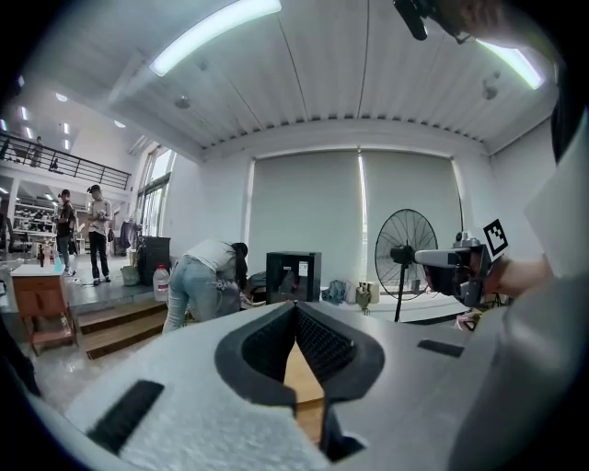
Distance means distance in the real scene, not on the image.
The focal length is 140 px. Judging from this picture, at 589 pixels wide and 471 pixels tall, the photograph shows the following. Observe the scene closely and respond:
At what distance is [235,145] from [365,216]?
2454 mm

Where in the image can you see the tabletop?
(304, 382)

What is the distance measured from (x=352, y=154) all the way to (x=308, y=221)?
4.237 feet

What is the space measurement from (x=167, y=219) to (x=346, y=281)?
3.869 m

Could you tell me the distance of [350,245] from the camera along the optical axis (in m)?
1.872

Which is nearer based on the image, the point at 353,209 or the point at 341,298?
the point at 341,298

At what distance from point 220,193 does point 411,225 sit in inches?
104.96

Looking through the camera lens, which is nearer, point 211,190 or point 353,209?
point 353,209

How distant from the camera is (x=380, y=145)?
5.579 feet

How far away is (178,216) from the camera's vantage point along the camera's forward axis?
246.2cm

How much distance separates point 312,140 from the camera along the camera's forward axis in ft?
6.216

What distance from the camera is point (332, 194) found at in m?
1.964

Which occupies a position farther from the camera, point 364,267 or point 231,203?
point 231,203

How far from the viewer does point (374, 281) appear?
174.6 cm

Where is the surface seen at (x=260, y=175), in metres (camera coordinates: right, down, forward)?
(-0.572, -1.021, 2.258)

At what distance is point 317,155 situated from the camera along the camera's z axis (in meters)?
2.044

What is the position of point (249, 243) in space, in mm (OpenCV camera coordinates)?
(-716, 147, 2189)

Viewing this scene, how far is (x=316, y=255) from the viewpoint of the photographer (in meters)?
1.016
